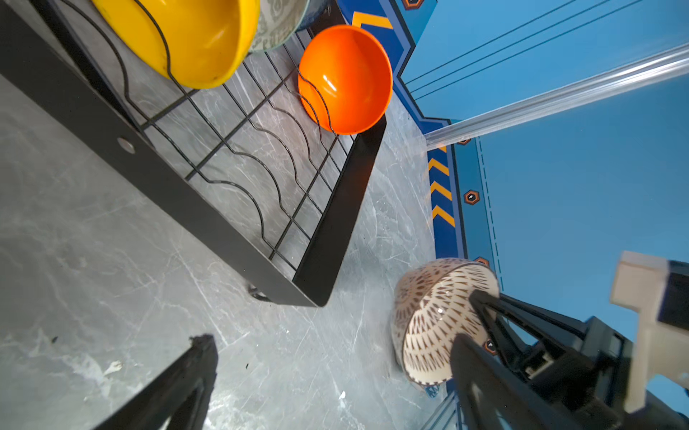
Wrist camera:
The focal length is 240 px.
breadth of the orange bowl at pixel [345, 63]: 11.1 centimetres
